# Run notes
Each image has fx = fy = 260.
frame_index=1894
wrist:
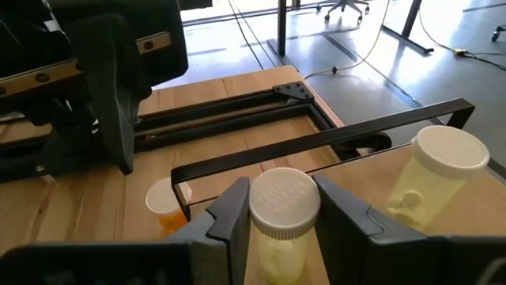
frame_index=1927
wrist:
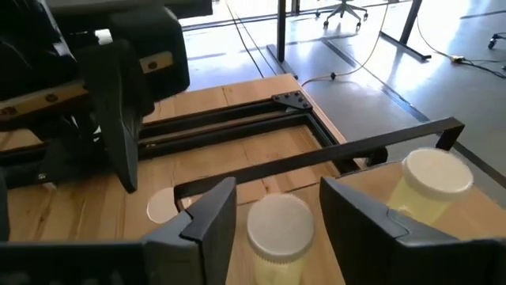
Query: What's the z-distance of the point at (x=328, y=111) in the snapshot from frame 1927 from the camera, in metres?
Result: Seen from the camera, the point at (x=328, y=111) in the snapshot from frame 1927 lies at a depth of 1.981 m.
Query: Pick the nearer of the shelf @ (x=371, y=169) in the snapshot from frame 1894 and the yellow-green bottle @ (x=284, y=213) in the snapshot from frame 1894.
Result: The shelf @ (x=371, y=169) in the snapshot from frame 1894 and the yellow-green bottle @ (x=284, y=213) in the snapshot from frame 1894 differ in depth, and the closer of them is the yellow-green bottle.
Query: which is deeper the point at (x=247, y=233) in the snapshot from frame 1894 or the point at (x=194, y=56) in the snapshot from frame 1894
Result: Depth comparison of the point at (x=247, y=233) in the snapshot from frame 1894 and the point at (x=194, y=56) in the snapshot from frame 1894: the farther is the point at (x=194, y=56) in the snapshot from frame 1894.
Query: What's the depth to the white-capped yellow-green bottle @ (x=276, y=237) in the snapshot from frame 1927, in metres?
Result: The camera is separated from the white-capped yellow-green bottle @ (x=276, y=237) in the snapshot from frame 1927 by 0.094 m.
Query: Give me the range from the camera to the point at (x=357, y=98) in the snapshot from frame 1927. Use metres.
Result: In camera coordinates, the point at (x=357, y=98) in the snapshot from frame 1927 has a depth of 2.107 m.
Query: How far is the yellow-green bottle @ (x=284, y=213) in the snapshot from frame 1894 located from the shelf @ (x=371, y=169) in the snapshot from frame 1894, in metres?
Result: From the yellow-green bottle @ (x=284, y=213) in the snapshot from frame 1894 to the shelf @ (x=371, y=169) in the snapshot from frame 1894 it is 0.116 m.
